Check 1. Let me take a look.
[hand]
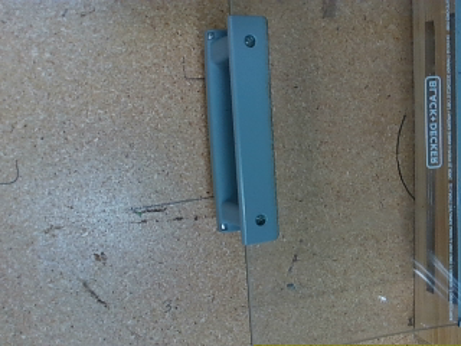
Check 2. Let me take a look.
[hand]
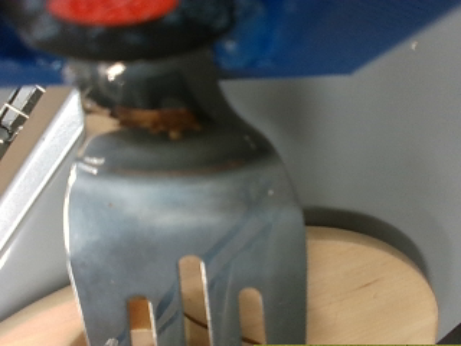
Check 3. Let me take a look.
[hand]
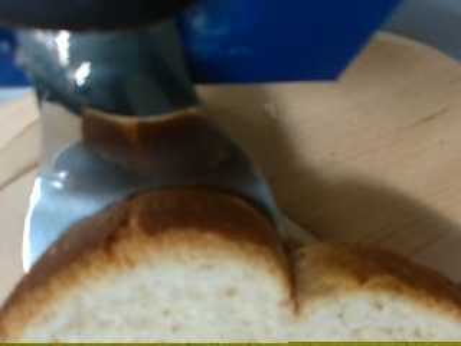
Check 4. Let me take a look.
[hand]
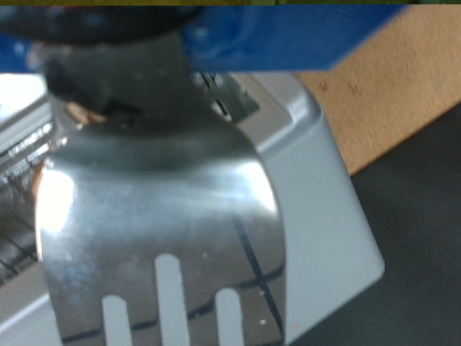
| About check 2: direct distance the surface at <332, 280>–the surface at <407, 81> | 7 centimetres. |
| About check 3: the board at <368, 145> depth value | 10 centimetres. |
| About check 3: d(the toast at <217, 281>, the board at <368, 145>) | 6 centimetres. |
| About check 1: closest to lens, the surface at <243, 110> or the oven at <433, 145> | The surface at <243, 110>. |
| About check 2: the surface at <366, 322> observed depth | 16 centimetres. |
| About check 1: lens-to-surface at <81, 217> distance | 29 centimetres. |
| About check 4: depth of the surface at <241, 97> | 30 centimetres. |
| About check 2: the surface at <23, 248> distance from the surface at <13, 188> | 2 centimetres. |
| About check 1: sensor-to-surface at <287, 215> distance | 34 centimetres. |
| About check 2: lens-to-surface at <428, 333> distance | 17 centimetres. |
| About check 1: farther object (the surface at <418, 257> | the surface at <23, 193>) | The surface at <418, 257>. |
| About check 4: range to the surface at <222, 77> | 32 centimetres. |
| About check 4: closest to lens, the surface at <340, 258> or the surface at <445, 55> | The surface at <340, 258>. |
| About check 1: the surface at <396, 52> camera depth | 35 centimetres. |
